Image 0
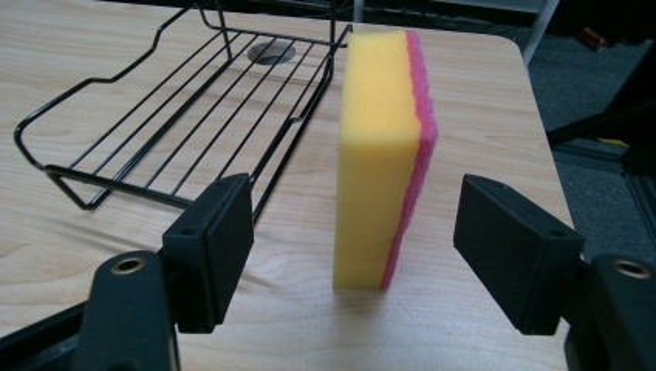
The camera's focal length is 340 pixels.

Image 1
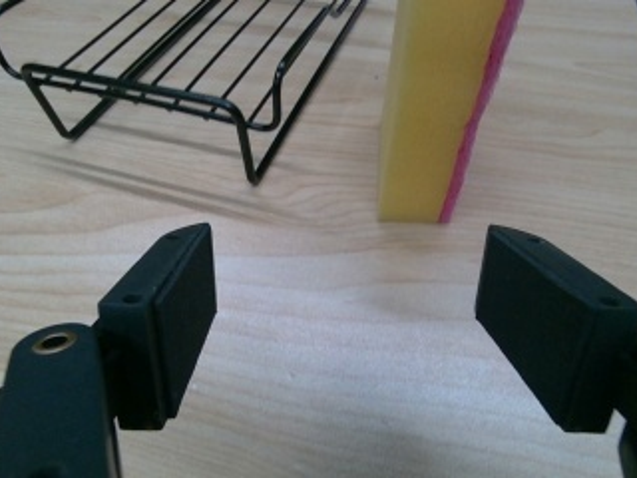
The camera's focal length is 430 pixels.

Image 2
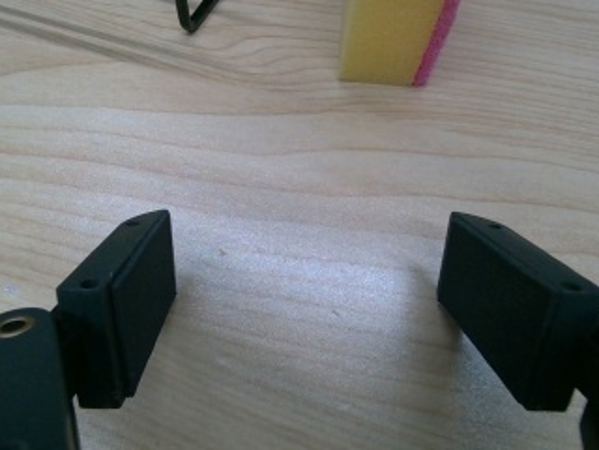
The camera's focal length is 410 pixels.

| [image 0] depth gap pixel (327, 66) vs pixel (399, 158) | 0.190 metres |
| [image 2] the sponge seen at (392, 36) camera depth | 0.126 metres |
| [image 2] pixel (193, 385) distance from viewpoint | 0.095 metres |
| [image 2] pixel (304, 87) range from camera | 0.141 metres |
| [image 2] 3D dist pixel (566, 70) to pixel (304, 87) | 0.096 metres |
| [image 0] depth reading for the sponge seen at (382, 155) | 0.104 metres |
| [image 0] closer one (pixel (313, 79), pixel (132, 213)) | pixel (132, 213) |
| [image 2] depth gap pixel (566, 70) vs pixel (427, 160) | 0.023 metres |
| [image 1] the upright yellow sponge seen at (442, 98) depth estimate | 0.135 metres |
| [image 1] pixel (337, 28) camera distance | 0.286 metres |
